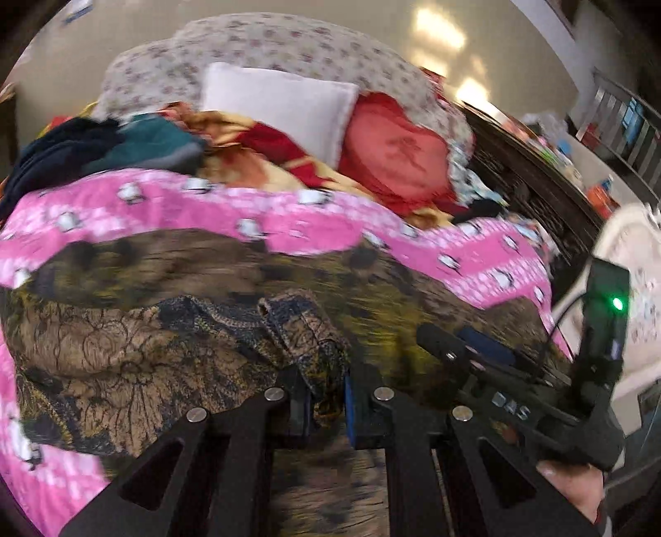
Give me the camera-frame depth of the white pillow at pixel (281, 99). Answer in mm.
491 millimeters
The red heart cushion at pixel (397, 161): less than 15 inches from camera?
no
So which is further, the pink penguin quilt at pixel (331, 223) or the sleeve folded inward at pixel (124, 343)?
the pink penguin quilt
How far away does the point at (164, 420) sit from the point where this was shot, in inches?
3.5 inches
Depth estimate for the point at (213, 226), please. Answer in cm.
30.3 centimeters
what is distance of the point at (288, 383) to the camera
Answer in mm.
84 millimeters
